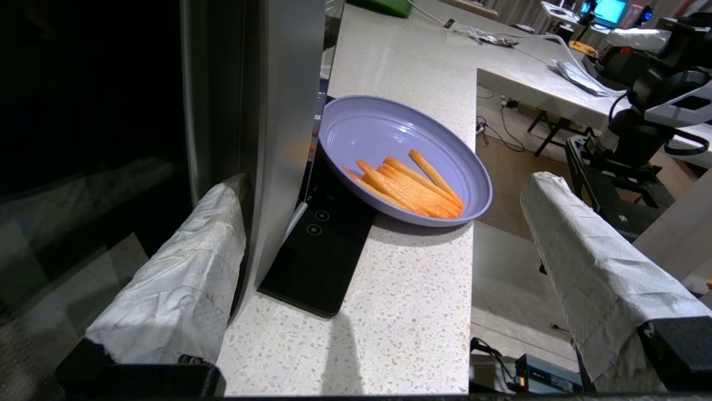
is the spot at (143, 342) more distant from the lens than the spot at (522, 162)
no
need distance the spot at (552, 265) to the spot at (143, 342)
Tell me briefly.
Just about 98 millimeters.
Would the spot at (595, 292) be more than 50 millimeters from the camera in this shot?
yes
